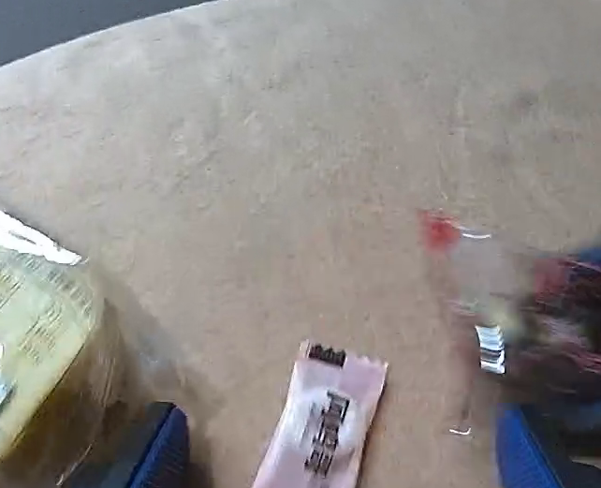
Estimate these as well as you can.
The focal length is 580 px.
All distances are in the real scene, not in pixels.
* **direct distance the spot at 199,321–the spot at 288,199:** 51 mm
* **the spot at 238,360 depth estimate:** 142 mm
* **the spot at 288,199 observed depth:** 178 mm
